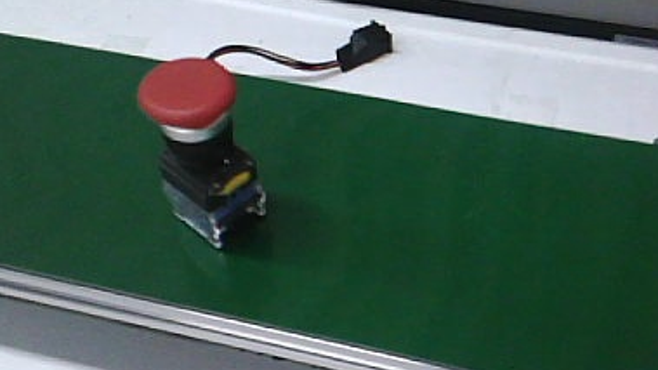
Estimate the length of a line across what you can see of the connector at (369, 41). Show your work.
Physical size ≈ 4.0 cm
Edges: (337, 58), (390, 32)
Size in pixels = √((390 - 337)² + (58 - 32)²) = 59 px
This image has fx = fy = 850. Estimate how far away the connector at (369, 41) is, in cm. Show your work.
Distance from the camera = focal length · physical size / size in pixels = 850 · 4.0 / 59 = 57.6 cm
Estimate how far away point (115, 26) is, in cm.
60.3
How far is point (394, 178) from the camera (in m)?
0.404
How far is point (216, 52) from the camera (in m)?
0.538
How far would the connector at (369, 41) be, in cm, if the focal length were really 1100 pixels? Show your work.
Distance from the camera = focal length · physical size / size in pixels = 1100 · 4.0 / 59 = 74.6 cm
